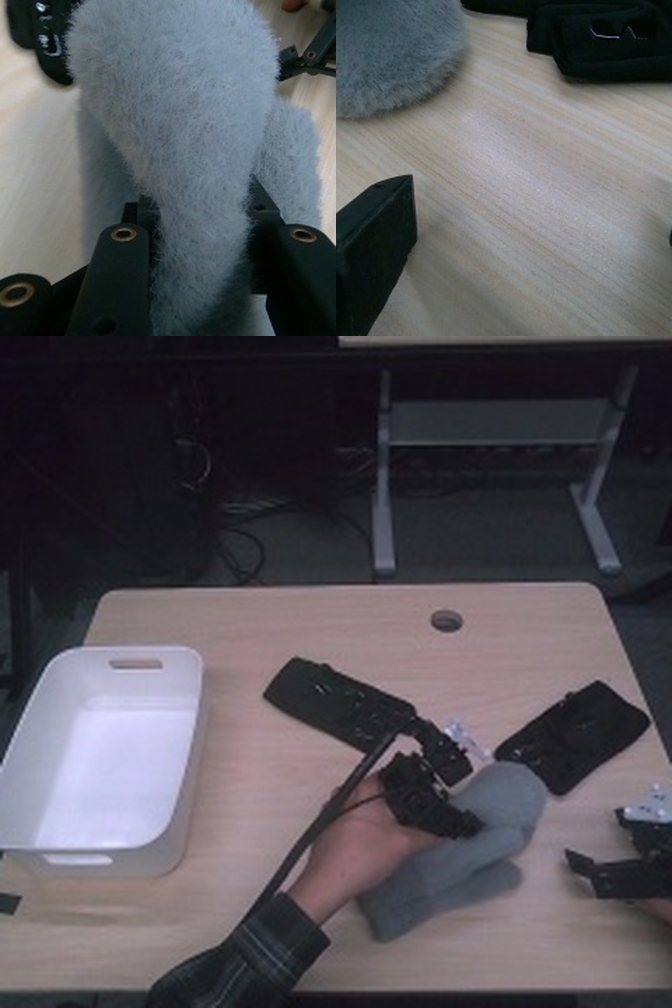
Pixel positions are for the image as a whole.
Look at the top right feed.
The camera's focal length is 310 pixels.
Query: Which is farther from the spot the photo was taken from, the spot at [583, 255] or the black glove seen at [671, 42]? Reply in plain English.
Result: the black glove seen at [671, 42]
Query: Which is farther from the spot the photo was taken from, the spot at [452, 79] or the spot at [652, 147]? Reply in plain English.
Result: the spot at [452, 79]
Query: Depth to the spot at [533, 138], please. Answer in meters. Reply in plain English.
Result: Maybe 0.120 metres.
